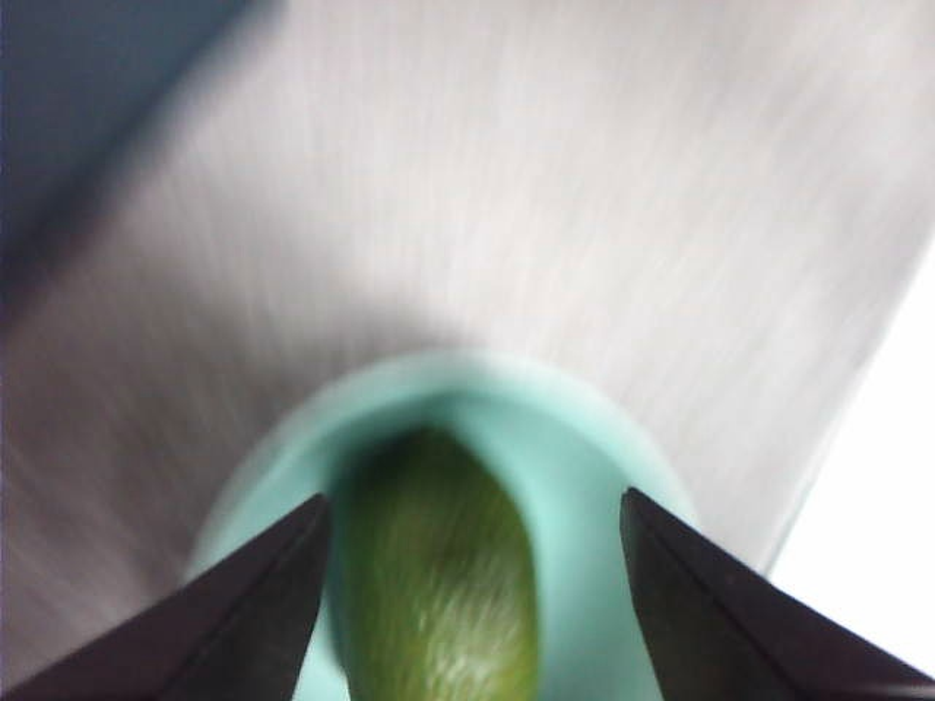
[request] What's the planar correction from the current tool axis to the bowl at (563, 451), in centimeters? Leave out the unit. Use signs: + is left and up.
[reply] -2.4, -2.4
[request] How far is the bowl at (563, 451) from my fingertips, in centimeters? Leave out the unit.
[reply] 7.4
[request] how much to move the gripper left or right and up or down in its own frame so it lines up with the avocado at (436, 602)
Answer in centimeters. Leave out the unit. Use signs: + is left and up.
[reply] 1.1, -3.5
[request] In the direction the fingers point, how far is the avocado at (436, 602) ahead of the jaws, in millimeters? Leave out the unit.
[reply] 16
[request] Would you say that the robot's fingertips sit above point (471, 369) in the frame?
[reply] no
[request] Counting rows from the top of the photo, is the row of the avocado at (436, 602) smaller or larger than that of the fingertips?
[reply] larger
